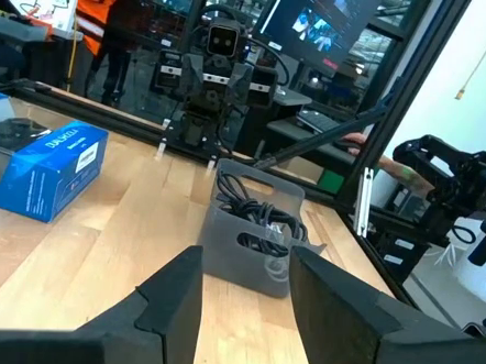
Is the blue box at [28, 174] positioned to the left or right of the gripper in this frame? left
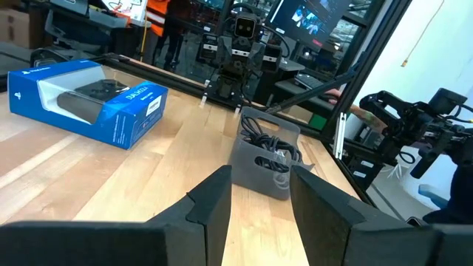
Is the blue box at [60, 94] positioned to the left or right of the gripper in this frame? left
